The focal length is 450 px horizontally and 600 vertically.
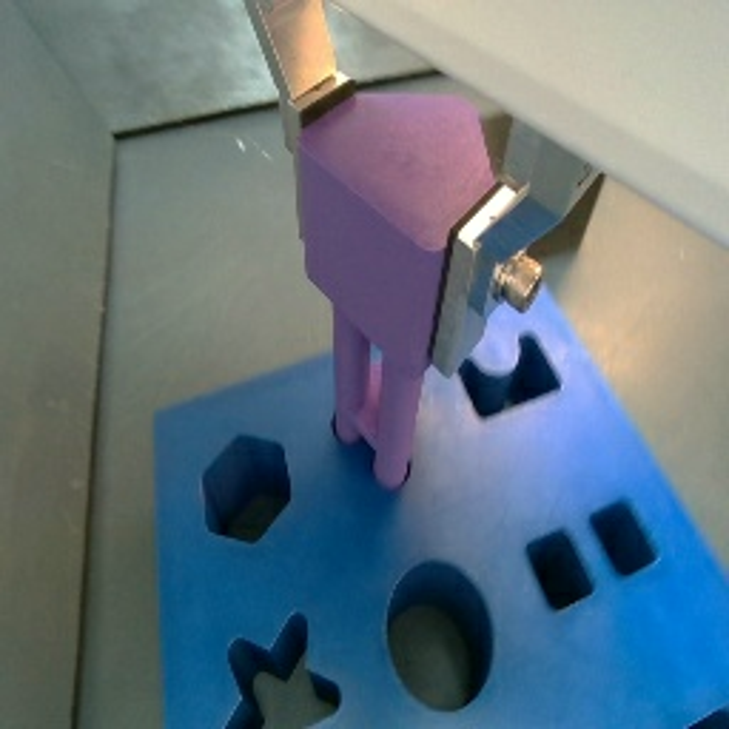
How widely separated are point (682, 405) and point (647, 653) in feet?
0.535

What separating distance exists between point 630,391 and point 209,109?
426 mm

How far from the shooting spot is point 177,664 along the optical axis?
173 millimetres

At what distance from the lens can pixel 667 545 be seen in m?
0.193

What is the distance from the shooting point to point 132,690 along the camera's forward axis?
21.0 cm

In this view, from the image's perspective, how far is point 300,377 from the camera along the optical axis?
0.777 ft

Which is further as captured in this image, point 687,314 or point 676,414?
point 687,314

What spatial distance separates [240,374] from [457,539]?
16.8 cm

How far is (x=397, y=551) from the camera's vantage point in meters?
0.193

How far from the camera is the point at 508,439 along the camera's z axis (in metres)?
0.218

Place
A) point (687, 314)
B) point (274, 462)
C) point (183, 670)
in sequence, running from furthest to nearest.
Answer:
point (687, 314), point (274, 462), point (183, 670)

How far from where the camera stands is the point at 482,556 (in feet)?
0.629

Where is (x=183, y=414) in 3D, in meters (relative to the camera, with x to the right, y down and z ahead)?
(-0.088, 0.018, 0.227)

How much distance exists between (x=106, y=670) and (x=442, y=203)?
22.4cm

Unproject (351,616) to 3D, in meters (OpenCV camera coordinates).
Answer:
(-0.002, 0.076, 0.181)

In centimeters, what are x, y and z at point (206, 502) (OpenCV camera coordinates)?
(-7.0, 4.8, 21.0)

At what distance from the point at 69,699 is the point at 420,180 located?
0.225m

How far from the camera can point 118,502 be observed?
0.837ft

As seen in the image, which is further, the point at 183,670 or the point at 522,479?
the point at 522,479

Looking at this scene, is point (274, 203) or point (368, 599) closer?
point (368, 599)

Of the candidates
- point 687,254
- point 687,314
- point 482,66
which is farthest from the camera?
point 687,254

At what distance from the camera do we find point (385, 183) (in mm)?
126

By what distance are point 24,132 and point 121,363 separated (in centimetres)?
15.2
